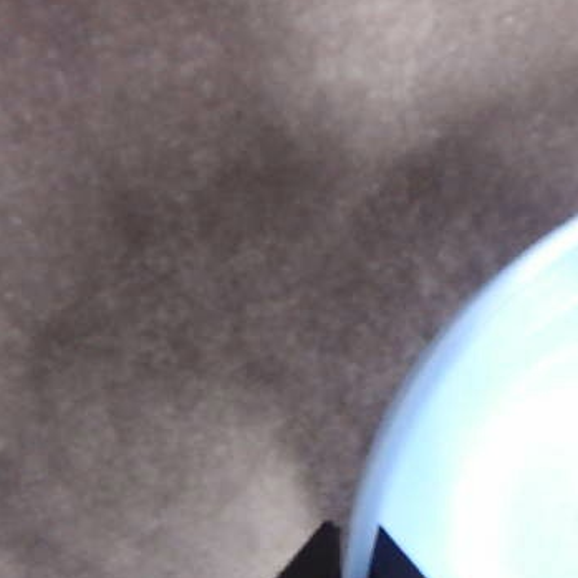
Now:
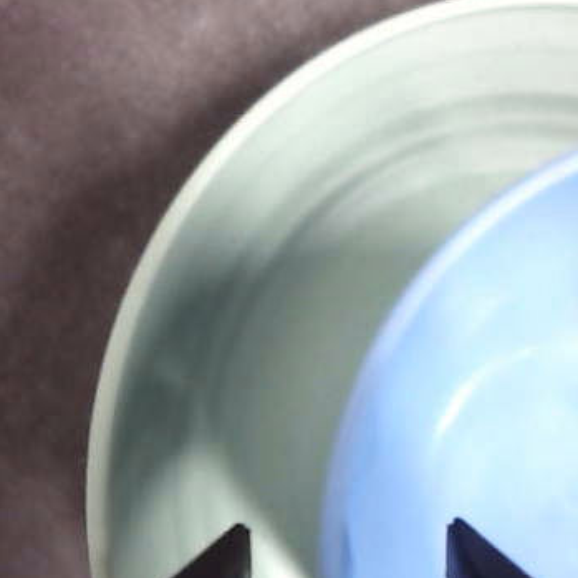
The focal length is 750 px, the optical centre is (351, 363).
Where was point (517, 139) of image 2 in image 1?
out of view
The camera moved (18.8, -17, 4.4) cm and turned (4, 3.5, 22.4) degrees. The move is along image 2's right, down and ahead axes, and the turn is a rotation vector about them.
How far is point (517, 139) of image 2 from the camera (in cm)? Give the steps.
In image 1: out of view, so can't triangulate
Depth ≈ 17.1 cm
